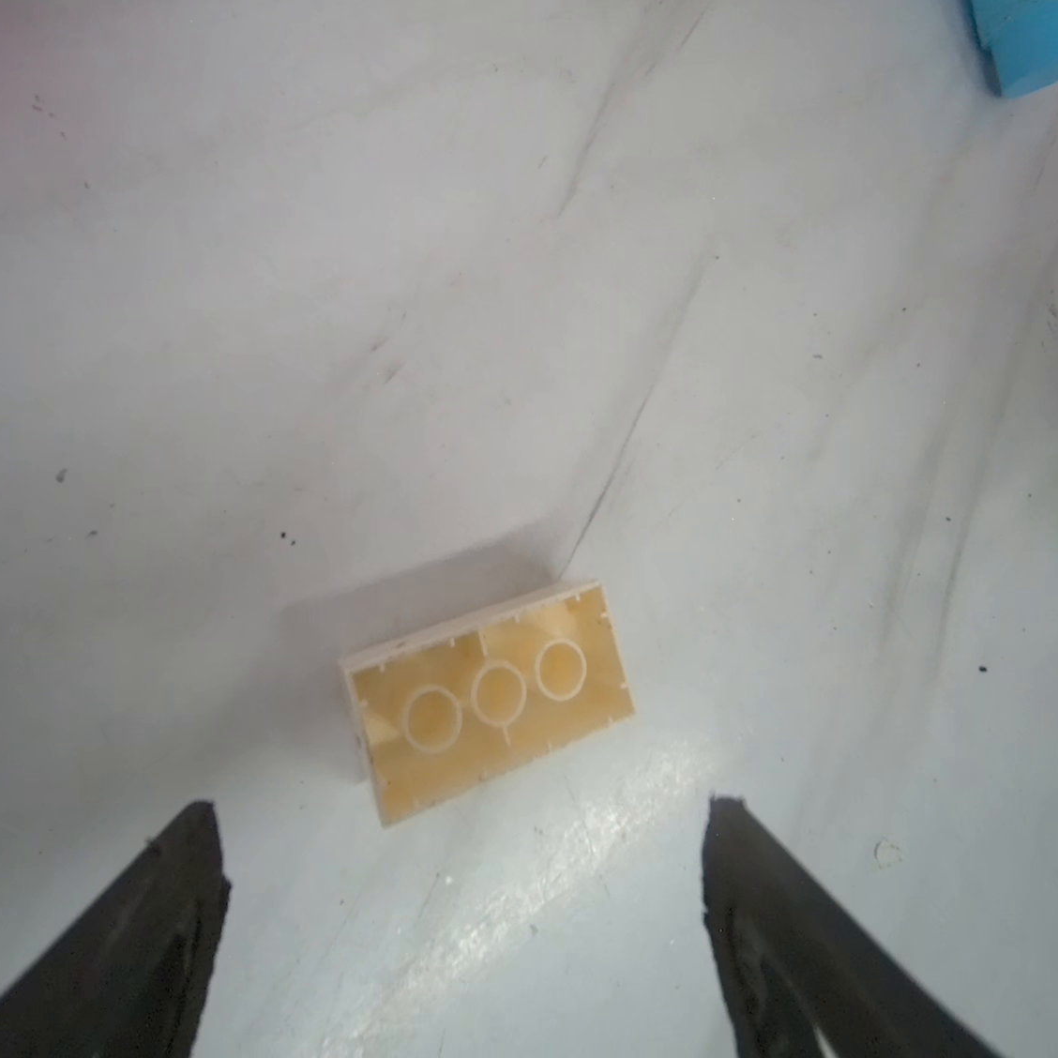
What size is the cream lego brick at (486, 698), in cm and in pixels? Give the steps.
Real span ≈ 6.2 cm
Edges: (361, 742), (618, 653)
Apparent span = √((618 - 361)² + (742 - 653)²) = 272 px
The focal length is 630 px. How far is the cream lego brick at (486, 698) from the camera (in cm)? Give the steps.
Depth = focal length · real span / apparent span = 630 · 6.2 / 272 = 14.4 cm
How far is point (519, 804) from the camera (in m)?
0.161
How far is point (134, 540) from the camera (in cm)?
14.3
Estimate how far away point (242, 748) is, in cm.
14.4
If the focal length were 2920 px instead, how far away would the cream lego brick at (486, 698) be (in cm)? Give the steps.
Depth = focal length · real span / apparent span = 2920 · 6.2 / 272 = 66.6 cm
